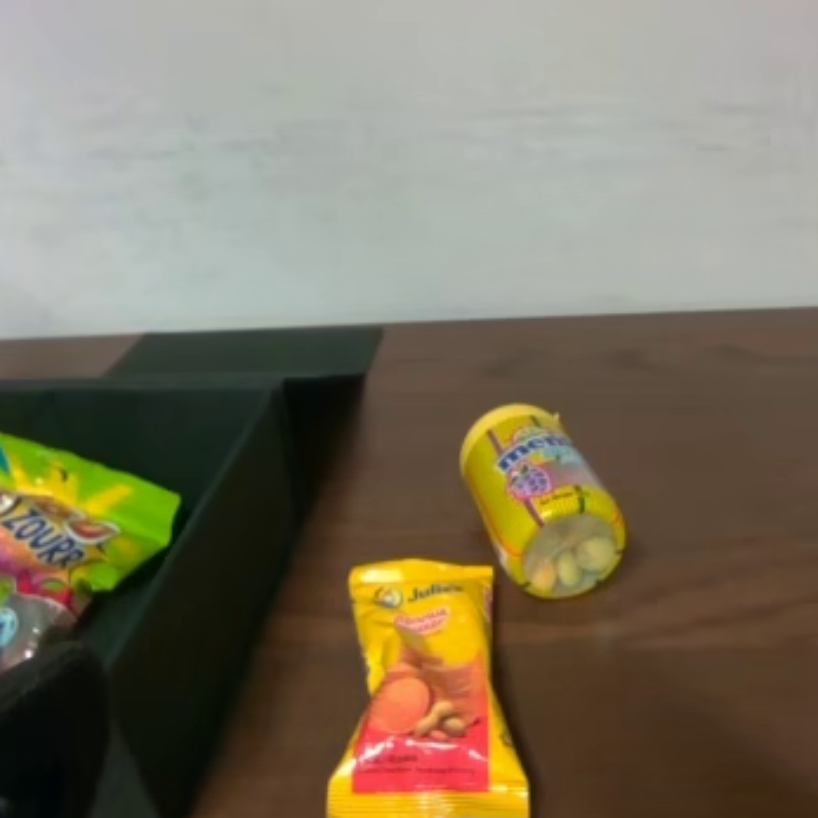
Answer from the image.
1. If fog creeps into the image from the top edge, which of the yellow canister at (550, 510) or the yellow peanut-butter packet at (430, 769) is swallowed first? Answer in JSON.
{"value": "the yellow canister"}
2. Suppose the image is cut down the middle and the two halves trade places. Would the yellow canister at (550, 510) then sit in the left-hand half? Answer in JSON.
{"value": "yes"}
